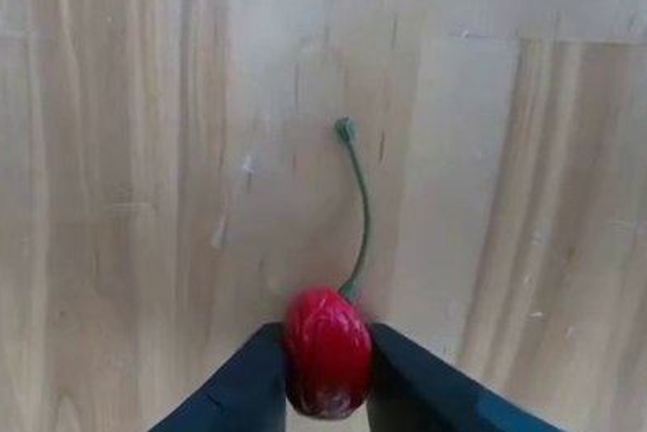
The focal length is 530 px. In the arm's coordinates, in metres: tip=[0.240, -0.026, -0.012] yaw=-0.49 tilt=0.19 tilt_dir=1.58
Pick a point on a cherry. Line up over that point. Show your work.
Cherry: at (327, 352)
Going straight down, the gripper lands at: (329, 344)
Offset right in the image ≈ 0.000 m
Offset up in the image ≈ 0.004 m
Image right, in the arm's axes = (cos(yaw), sin(yaw)) = (cos(-0.49), sin(-0.49)) = (0.882, -0.471)
Image up, in the arm's axes = (-sin(yaw), cos(yaw)) = (0.471, 0.882)
Move = offset right × image right + offset up × image up = 0.000 × (0.882, -0.471) + 0.004 × (0.471, 0.882) = (0.002, 0.004) m
New position = tip + move = (0.240, -0.026) + (0.002, 0.004) = (0.242, -0.022) m
Length of the move = √(0.002² + 0.004²) = 0.004 m
Lined up already (within 0.02 m)? 0.004 < 0.02, so yes
